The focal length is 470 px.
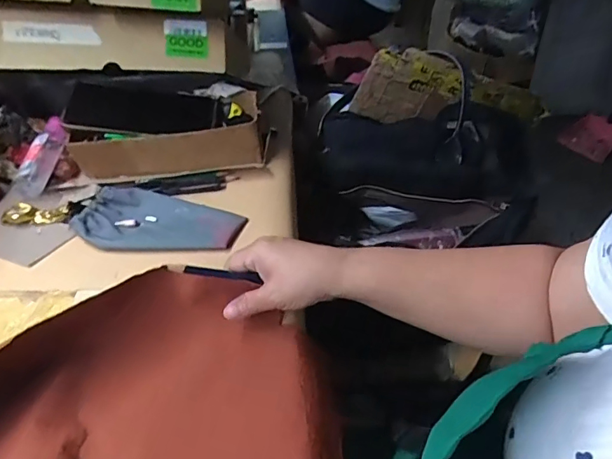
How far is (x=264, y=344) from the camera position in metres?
0.397

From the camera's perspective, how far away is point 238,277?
39.7 cm

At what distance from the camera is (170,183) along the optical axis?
0.554m

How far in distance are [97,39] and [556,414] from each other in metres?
0.582

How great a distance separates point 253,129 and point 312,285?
25.3cm

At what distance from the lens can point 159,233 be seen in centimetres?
50.6

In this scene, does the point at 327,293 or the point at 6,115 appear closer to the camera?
the point at 327,293

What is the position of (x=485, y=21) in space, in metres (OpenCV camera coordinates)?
(0.866, -1.001, 2.267)

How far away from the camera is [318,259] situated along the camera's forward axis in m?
0.377

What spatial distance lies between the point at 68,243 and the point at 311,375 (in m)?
0.294

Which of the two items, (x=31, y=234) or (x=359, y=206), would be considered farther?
(x=359, y=206)

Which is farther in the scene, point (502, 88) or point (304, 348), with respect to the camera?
point (502, 88)

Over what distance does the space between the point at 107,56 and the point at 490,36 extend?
7.301 ft

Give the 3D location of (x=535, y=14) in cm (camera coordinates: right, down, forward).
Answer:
(100.1, -93.7, 204.4)

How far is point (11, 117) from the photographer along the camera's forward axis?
1.905 feet

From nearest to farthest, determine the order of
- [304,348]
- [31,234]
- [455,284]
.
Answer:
[455,284]
[304,348]
[31,234]

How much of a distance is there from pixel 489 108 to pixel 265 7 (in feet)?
2.162

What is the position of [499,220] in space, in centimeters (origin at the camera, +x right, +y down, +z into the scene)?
(26.4, -1.2, 64.2)

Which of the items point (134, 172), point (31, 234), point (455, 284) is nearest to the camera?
point (455, 284)

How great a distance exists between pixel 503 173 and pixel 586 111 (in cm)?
148.3

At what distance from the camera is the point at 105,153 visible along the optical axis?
550mm

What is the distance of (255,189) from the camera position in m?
0.574

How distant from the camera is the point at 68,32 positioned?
54.7 centimetres
